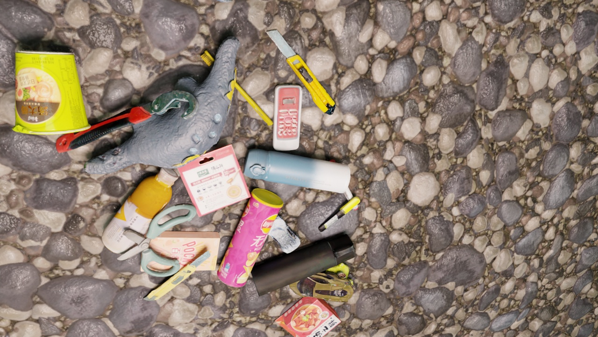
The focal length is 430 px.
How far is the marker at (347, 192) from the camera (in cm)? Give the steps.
Edges: (330, 159), (356, 209)
True size across the view ~ 12.8 cm
Size in pixels = sqrt((356 - 330)**2 + (209 - 159)**2) = 56 px
Distance from the camera = focal length * true size / size in pixels = 430 * 12.8 / 56 = 98.3 cm
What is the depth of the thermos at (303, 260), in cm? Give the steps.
Edges: (253, 281), (353, 243)
True size across the view ~ 24.5 cm
Size in pixels = sqrt((353 - 253)**2 + (281 - 243)**2) = 107 px
Distance from the camera = focal length * true size / size in pixels = 430 * 24.5 / 107 = 98.5 cm
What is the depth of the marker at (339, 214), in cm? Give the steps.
Edges: (319, 231), (359, 198)
True size across the view ~ 11.9 cm
Size in pixels = sqrt((359 - 319)**2 + (231 - 198)**2) = 52 px
Distance from the camera = focal length * true size / size in pixels = 430 * 11.9 / 52 = 98.4 cm
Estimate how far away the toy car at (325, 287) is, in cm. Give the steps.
Edges: (289, 284), (353, 293)
True size across the view ~ 15.4 cm
Size in pixels = sqrt((353 - 289)**2 + (293 - 284)**2) = 65 px
Distance from the camera = focal length * true size / size in pixels = 430 * 15.4 / 65 = 101.9 cm
